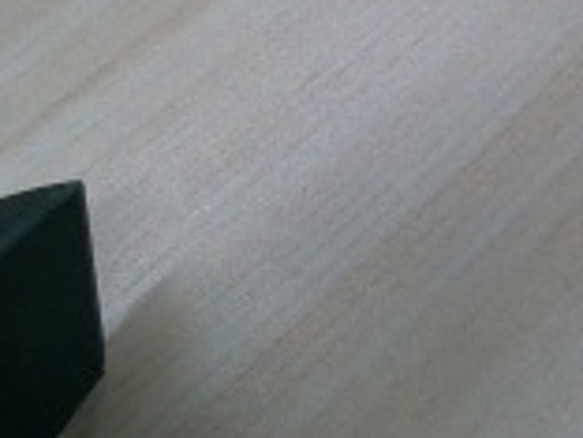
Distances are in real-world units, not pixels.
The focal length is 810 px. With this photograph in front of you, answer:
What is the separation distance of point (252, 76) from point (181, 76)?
0.011 metres

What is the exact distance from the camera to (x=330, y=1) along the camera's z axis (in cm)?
12.3

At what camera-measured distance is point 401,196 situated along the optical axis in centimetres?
11.0

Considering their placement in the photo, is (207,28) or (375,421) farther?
(207,28)

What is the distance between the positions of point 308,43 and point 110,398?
5.6cm

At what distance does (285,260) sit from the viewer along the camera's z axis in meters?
0.109

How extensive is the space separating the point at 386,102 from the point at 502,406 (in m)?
0.045

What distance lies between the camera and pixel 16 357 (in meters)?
0.075

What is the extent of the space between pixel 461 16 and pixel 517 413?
5.9 cm

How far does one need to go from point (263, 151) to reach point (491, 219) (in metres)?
0.033

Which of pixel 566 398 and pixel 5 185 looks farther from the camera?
pixel 5 185

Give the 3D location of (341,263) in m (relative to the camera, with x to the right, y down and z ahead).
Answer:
(0.007, 0.006, 0.107)

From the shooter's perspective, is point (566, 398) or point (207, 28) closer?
point (566, 398)

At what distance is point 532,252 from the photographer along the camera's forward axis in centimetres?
10.4

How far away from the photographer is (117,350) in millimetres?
107

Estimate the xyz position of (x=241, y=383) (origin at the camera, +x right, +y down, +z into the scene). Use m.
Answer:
(-0.006, 0.020, 0.104)

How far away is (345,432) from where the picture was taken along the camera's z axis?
0.099 metres

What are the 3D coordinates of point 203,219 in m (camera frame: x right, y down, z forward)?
(-0.011, 0.000, 0.113)

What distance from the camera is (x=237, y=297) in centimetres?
10.8

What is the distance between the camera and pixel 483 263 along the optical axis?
10.4 centimetres
